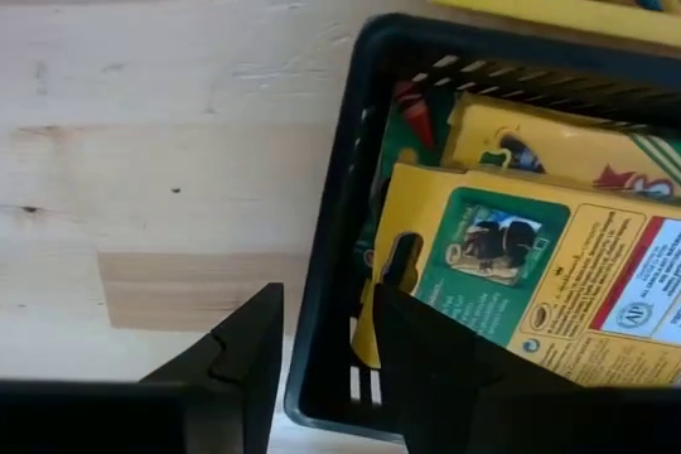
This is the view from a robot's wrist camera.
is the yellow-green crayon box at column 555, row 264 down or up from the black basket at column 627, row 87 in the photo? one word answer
down
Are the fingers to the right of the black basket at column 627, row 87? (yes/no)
no
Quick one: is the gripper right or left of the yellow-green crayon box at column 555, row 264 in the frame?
left
